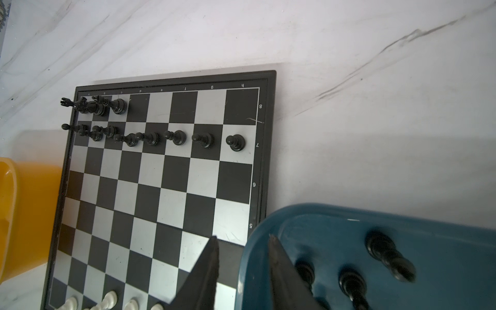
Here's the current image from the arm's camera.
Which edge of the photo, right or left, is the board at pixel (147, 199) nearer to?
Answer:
left
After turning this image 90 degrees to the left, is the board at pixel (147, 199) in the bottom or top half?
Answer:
bottom
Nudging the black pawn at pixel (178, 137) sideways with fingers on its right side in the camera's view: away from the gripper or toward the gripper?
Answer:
away from the gripper
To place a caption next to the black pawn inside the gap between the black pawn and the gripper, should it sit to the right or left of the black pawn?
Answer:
right
